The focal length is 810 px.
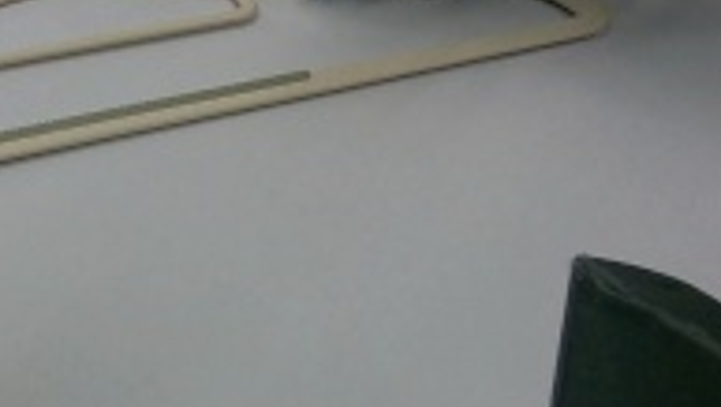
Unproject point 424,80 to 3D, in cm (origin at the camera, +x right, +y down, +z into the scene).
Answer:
(2.3, -4.8, 33.0)

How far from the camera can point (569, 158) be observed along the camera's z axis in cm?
30.4

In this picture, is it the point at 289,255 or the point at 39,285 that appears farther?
the point at 289,255

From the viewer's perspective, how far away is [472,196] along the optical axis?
0.922ft

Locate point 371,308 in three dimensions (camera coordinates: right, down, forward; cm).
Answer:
(0.2, 3.0, 23.8)

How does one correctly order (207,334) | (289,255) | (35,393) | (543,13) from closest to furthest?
(35,393), (207,334), (289,255), (543,13)

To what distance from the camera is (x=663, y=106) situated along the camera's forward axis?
1.099ft

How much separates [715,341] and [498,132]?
0.754ft

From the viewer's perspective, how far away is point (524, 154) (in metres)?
0.302

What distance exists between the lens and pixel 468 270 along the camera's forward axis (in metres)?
0.255

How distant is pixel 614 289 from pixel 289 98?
22.4 cm

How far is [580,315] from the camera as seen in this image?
100 millimetres

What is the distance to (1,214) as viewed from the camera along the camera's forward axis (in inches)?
9.53

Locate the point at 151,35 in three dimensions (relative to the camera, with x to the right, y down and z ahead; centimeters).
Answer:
(-8.6, -6.9, 32.7)

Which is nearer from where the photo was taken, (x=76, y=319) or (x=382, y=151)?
(x=76, y=319)

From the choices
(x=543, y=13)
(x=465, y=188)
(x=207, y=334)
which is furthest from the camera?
(x=543, y=13)

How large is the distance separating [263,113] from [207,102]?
21 mm

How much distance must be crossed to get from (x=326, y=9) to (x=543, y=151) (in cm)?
11.7

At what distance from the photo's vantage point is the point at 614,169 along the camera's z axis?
0.993 feet

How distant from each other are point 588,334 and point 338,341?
133 mm

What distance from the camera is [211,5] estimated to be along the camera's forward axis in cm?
35.4

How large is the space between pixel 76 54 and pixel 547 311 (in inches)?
7.89
